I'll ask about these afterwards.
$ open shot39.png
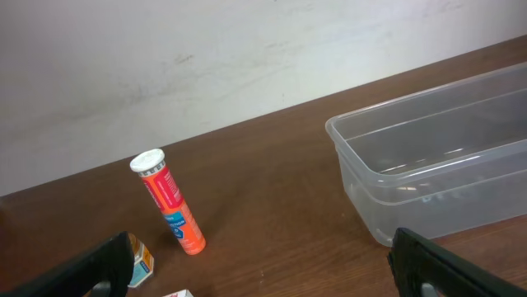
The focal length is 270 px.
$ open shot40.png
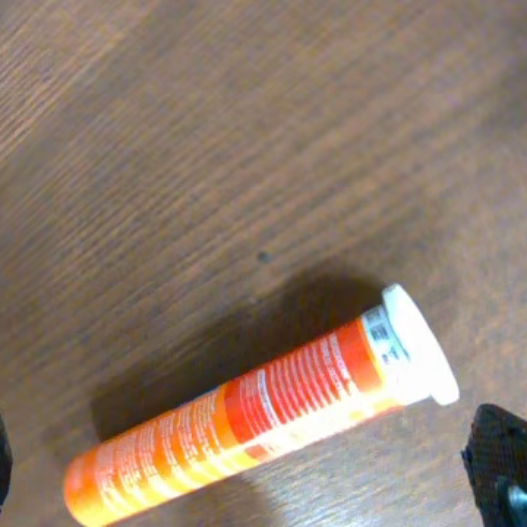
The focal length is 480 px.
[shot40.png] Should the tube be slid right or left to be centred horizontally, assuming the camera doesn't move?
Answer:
left
